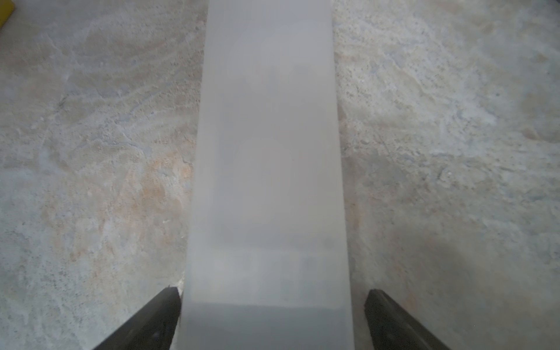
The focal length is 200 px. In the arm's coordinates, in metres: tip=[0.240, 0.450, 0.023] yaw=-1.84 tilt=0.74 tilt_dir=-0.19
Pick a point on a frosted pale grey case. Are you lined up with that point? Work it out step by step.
Frosted pale grey case: pixel (255, 153)
Going straight down, the gripper lands at: (275, 289)
Gap right in the image ≈ -0.011 m
Gap up in the image ≈ 0.067 m
Image right, in the arm's axes = (cos(yaw), sin(yaw)) = (cos(-1.84), sin(-1.84)) = (-0.266, -0.964)
Image up, in the arm's axes = (-sin(yaw), cos(yaw)) = (0.964, -0.266)
Move = gap right * image right + gap up * image up = -0.011 * (-0.266, -0.964) + 0.067 * (0.964, -0.266) = (0.068, -0.007) m
New position = tip + move = (0.240, 0.450) + (0.068, -0.007) = (0.308, 0.443) m
Length of the move = sqrt(0.068^2 + (-0.007)^2) = 0.068 m
Lined up (within 0.02 m)? 0.068 >= 0.02, so no
